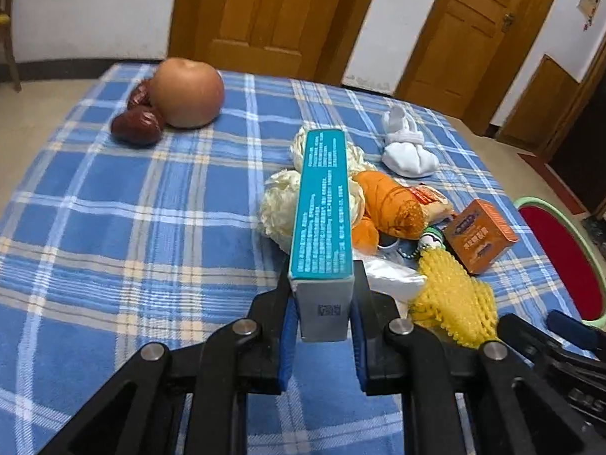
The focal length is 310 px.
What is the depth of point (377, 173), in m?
0.217
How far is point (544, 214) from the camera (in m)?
0.429
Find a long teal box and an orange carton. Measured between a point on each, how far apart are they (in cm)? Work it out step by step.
Long teal box: pixel (321, 259), depth ≈ 8.9 cm
Orange carton: pixel (476, 234), depth ≈ 22.9 cm
Offset in the image plane ≈ 12.5 cm
Depth offset = 22.9 − 8.9 = 14.0 cm
Straight-line distance = √(offset in the image plane² + depth offset²) = √(12.5² + 14.0²) = 18.8 cm
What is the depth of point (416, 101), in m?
2.135
